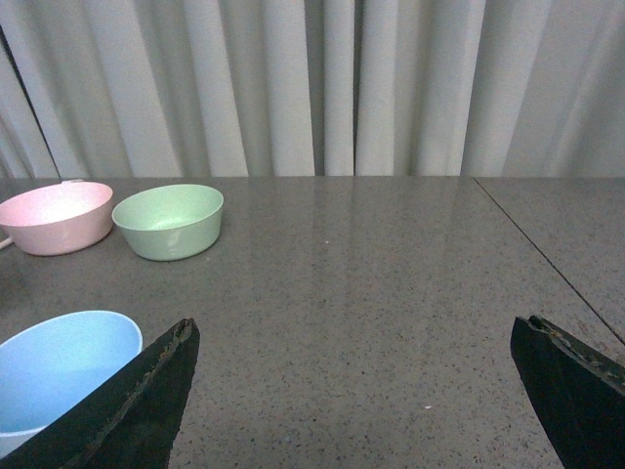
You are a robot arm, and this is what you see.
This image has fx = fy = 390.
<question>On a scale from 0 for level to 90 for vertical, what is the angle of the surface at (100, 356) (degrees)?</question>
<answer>82</answer>
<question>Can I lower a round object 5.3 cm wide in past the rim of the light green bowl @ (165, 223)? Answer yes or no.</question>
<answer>yes</answer>
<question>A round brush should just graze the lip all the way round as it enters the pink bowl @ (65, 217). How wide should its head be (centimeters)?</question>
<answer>10.9</answer>
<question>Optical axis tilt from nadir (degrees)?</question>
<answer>61</answer>
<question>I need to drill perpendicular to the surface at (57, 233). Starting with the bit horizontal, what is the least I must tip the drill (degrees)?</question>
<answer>14</answer>
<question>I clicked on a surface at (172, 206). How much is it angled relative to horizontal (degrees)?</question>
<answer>70</answer>
